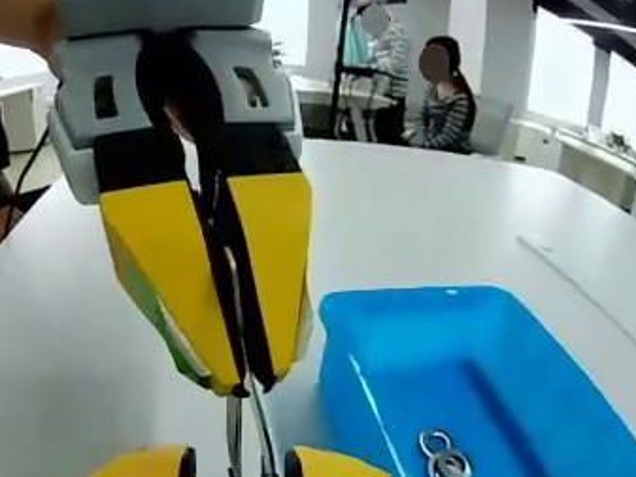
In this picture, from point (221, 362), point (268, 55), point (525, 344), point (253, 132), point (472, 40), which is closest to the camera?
point (221, 362)

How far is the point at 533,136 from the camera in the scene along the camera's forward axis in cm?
302.3

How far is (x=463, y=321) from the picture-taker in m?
0.219

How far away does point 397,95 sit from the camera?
239.9cm

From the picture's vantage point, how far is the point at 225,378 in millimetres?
69

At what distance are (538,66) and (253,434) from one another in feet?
18.336

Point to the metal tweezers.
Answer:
[251,453]

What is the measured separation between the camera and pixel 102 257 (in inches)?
11.22

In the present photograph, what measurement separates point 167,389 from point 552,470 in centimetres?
20.5

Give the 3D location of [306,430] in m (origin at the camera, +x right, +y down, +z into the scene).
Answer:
(-0.003, 0.090, 0.173)

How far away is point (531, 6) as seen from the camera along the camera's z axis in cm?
345.9

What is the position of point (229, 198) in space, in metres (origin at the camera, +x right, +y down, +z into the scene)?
(-0.020, -0.009, 0.091)

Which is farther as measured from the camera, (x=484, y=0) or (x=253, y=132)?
(x=484, y=0)

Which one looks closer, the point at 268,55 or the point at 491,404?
the point at 268,55

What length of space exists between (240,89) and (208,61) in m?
0.018

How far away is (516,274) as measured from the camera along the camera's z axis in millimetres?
363

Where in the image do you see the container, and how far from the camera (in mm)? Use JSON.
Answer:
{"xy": [525, 357], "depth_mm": 194}

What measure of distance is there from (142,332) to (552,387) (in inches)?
9.19

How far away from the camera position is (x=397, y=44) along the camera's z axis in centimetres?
226.1
